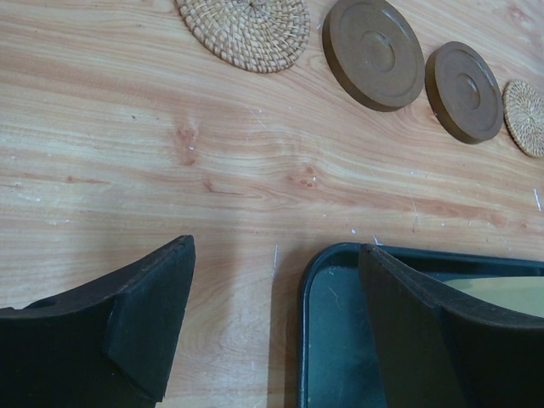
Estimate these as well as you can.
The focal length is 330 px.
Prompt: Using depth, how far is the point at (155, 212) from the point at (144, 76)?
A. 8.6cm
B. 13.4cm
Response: A

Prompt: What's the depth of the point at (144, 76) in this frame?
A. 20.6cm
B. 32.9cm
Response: A

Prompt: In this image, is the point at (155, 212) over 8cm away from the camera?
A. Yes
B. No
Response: A

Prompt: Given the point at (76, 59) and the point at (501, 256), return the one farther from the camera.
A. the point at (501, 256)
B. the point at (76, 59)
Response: A

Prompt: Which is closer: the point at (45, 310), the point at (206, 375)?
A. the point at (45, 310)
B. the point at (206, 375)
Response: A

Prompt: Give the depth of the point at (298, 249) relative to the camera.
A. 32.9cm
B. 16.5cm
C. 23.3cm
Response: C

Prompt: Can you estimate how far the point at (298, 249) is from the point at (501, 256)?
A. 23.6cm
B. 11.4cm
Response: A

